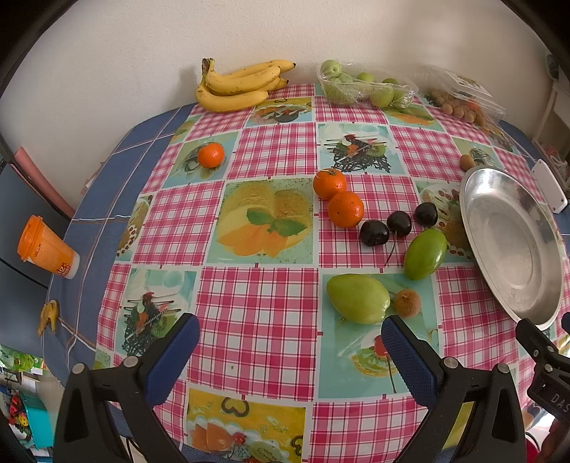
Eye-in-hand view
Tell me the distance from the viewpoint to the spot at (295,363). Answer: around 17.2 cm
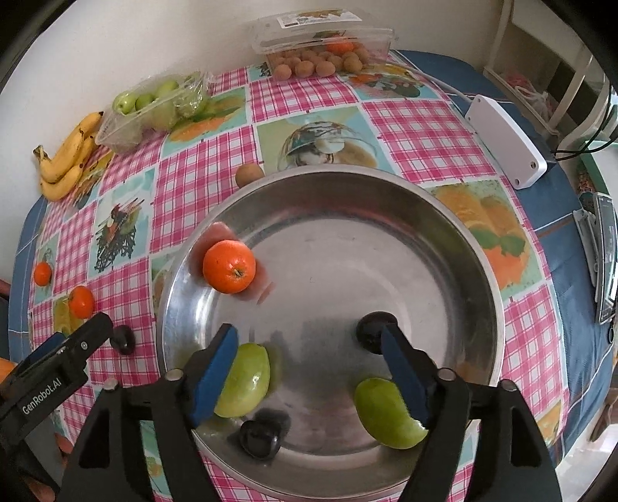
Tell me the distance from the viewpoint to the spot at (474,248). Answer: around 13.1 cm
